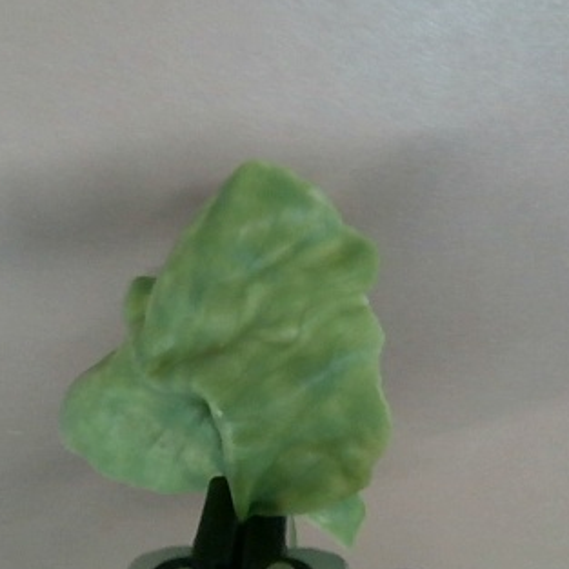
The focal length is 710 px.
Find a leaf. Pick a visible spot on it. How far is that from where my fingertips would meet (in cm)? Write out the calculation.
Where the fingertips would meet: at (248, 513), depth ~ 16.4 cm
Leaf: at (246, 355), depth ~ 14.2 cm
Forward = object depth - fingertip depth = 14.2 - 16.4 = -2.2 cm
Right of the fingertips ~ 0.1 cm
Down from the fingertips ~ -4.0 cm
Straight-line distance = sqrt(forward**2 + right**2 + down**2) = sqrt((-2.2)**2 + 0.1**2 + (-4.0)**2) = 4.6 cm
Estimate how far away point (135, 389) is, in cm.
14.7
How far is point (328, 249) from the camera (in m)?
0.148
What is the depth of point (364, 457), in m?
0.145
